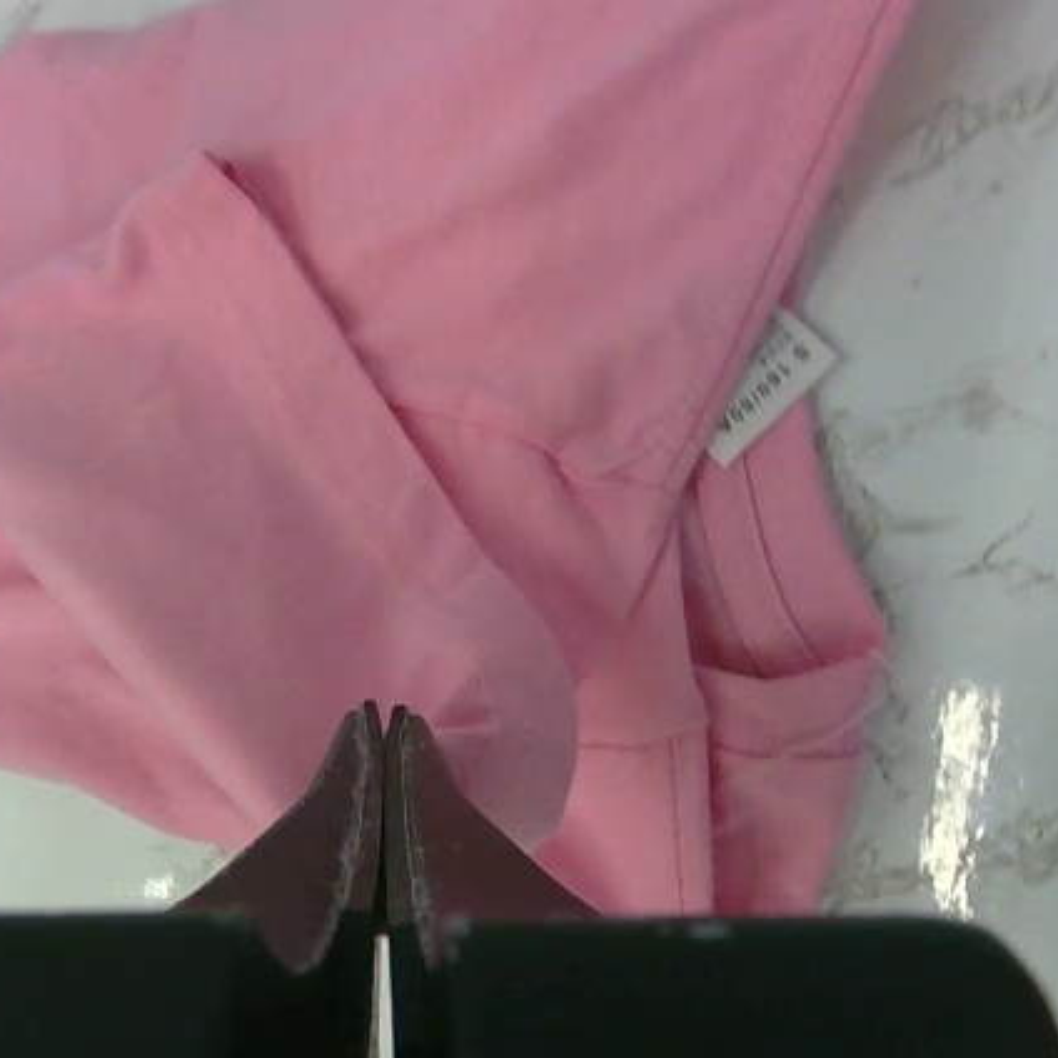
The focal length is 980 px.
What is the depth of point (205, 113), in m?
0.253
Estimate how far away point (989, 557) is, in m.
0.183
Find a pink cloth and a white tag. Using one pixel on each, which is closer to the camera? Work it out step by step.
Pink cloth: pixel (108, 405), depth: about 26.1 cm
White tag: pixel (789, 360), depth: about 19.6 cm
Depths: 19.6 < 26.1
Closer: white tag
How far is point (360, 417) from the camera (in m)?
0.233
